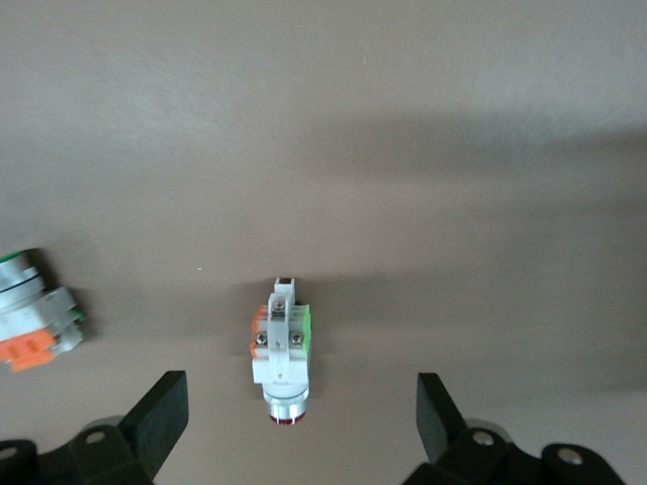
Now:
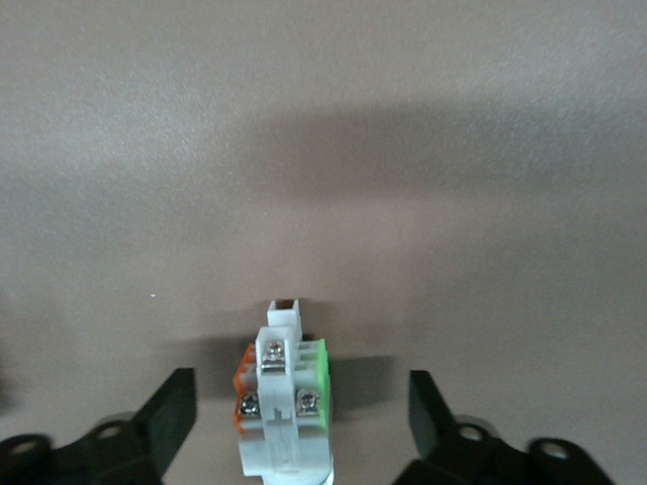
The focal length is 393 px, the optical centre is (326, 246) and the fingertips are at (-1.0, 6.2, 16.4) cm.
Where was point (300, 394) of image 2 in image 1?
[292, 335]
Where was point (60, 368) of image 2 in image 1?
[132, 311]
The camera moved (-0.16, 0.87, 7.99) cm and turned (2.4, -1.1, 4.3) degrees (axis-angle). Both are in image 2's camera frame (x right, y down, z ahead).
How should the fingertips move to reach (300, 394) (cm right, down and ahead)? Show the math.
In image 1: (292, 335)
Lens distortion: small
With the camera's turn undone = (292, 335) rotated by (-2.4, 1.1, -4.3) degrees = (307, 354)
Shift in y = 354 - 394 = -40 px
Pixels from centre = 354 - 246 = 108 px
Depth = (focal length * move down - pixels from centre * move ahead) / shift = (393 * 0.87 - 108 * 7.99) / (-40) = (341.91 - 862.92) / (-40) = -521.01 / (-40) = 13.0 cm
Right of the camera = (x - centre x) * depth / focal length = (300 - 326) * 13.0 / 393 = -0.9 cm
Down from the camera = (y - centre y) * depth / focal length = (394 - 246) * 13.0 / 393 = 4.9 cm
Offset = (right, down, depth) - fingertips = (-0.9, 4.9, 13.0) - (-1.0, 6.2, 16.4) = (0.1, -1.3, -3.4) cm
Is that point where the fingertips would close? maybe
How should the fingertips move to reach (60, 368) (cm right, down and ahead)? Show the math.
In image 1: (132, 311)
Lens distortion: small
With the camera's turn undone = (132, 311) rotated by (-2.4, 1.1, -4.3) degrees = (146, 341)
Shift in x = 146 - 60 = 86 px
Pixels from centre = 146 - 326 = -180 px
Depth = (focal length * move right - pixels from centre * move ahead) / shift = (393 * (-0.16) - (-180) * 7.99) / 86 = (-62.88 - (-1438.2)) / 86 = 1375.32 / 86 = 16.0 cm
Right of the camera ~ -11.0 cm
Down from the camera ~ 5.0 cm
Offset = (right, down, depth) - fingertips = (-11.0, 5.0, 16.0) - (-1.0, 6.2, 16.4) = (-10.0, -1.2, -0.4) cm
Is that point where the fingertips would close? no
